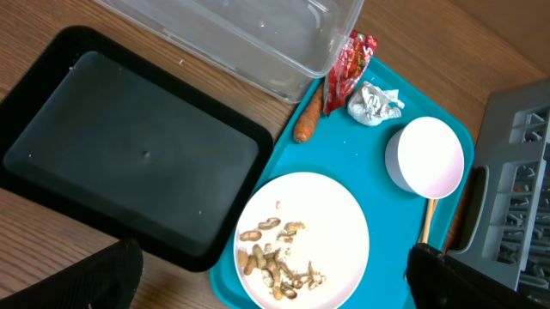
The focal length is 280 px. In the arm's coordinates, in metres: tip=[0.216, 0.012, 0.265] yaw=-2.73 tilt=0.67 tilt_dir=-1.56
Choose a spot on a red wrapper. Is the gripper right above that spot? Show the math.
Red wrapper: at (342, 78)
Going straight down, the gripper lands at: (210, 212)
Offset right in the image ≈ 0.176 m
Offset up in the image ≈ 0.191 m
Image right, in the arm's axes = (cos(yaw), sin(yaw)) = (cos(-2.73), sin(-2.73)) = (-0.916, -0.400)
Image up, in the arm's axes = (-sin(yaw), cos(yaw)) = (0.400, -0.916)
Move = offset right * image right + offset up * image up = 0.176 * (-0.916, -0.400) + 0.191 * (0.400, -0.916) = (-0.085, -0.245) m
Target = tip + move = (0.216, 0.012) + (-0.085, -0.245) = (0.131, -0.233) m
Length of the move = sqrt((-0.085)^2 + (-0.245)^2) = 0.259 m
Lined up (within 0.02 m)? 0.259 >= 0.02, so no
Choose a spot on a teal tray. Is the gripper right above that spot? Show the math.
Teal tray: at (340, 154)
Going straight down, the gripper lands at: (210, 212)
Offset right in the image ≈ 0.185 m
Offset up in the image ≈ 0.083 m
Image right, in the arm's axes = (cos(yaw), sin(yaw)) = (cos(-2.73), sin(-2.73)) = (-0.916, -0.400)
Image up, in the arm's axes = (-sin(yaw), cos(yaw)) = (0.400, -0.916)
Move = offset right * image right + offset up * image up = 0.185 * (-0.916, -0.400) + 0.083 * (0.400, -0.916) = (-0.136, -0.150) m
Target = tip + move = (0.216, 0.012) + (-0.136, -0.150) = (0.080, -0.138) m
Length of the move = sqrt((-0.136)^2 + (-0.150)^2) = 0.202 m
Lined up (within 0.02 m)? 0.202 >= 0.02, so no
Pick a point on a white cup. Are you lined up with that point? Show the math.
White cup: at (424, 155)
Going straight down, the gripper lands at: (210, 212)
Offset right in the image ≈ 0.325 m
Offset up in the image ≈ 0.086 m
Image right, in the arm's axes = (cos(yaw), sin(yaw)) = (cos(-2.73), sin(-2.73)) = (-0.916, -0.400)
Image up, in the arm's axes = (-sin(yaw), cos(yaw)) = (0.400, -0.916)
Move = offset right * image right + offset up * image up = 0.325 * (-0.916, -0.400) + 0.086 * (0.400, -0.916) = (-0.263, -0.209) m
Target = tip + move = (0.216, 0.012) + (-0.263, -0.209) = (-0.047, -0.197) m
Length of the move = sqrt((-0.263)^2 + (-0.209)^2) = 0.336 m
Lined up (within 0.02 m)? 0.336 >= 0.02, so no
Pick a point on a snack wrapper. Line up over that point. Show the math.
Snack wrapper: at (371, 110)
Going straight down, the gripper lands at: (210, 212)
Offset right in the image ≈ 0.209 m
Offset up in the image ≈ 0.140 m
Image right, in the arm's axes = (cos(yaw), sin(yaw)) = (cos(-2.73), sin(-2.73)) = (-0.916, -0.400)
Image up, in the arm's axes = (-sin(yaw), cos(yaw)) = (0.400, -0.916)
Move = offset right * image right + offset up * image up = 0.209 * (-0.916, -0.400) + 0.140 * (0.400, -0.916) = (-0.135, -0.212) m
Target = tip + move = (0.216, 0.012) + (-0.135, -0.212) = (0.081, -0.200) m
Length of the move = sqrt((-0.135)^2 + (-0.212)^2) = 0.251 m
Lined up before moving (within 0.02 m)? 0.251 >= 0.02, so no
